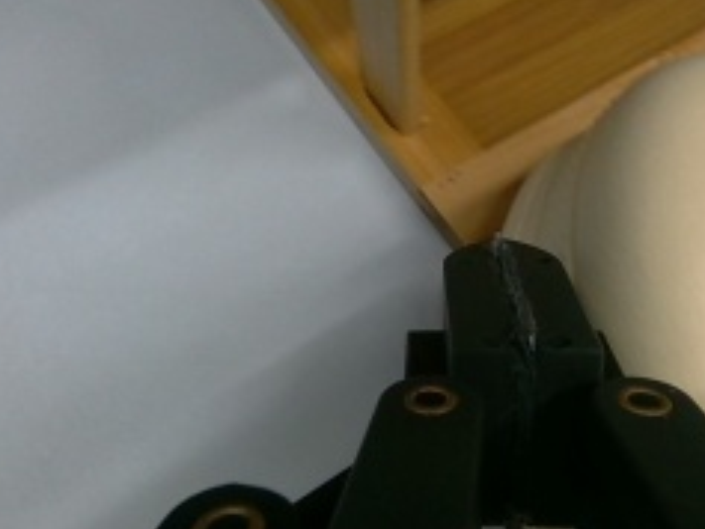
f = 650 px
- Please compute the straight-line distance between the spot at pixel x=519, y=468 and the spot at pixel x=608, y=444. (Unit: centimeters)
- 1.7 cm
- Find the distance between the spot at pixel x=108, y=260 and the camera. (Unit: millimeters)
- 170 mm
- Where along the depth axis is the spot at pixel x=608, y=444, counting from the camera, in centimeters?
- 6.4 cm
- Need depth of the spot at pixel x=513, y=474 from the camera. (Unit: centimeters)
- 7.9 cm
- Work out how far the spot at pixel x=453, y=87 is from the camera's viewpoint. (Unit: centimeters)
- 17.3 cm
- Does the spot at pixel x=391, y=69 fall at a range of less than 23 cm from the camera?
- yes
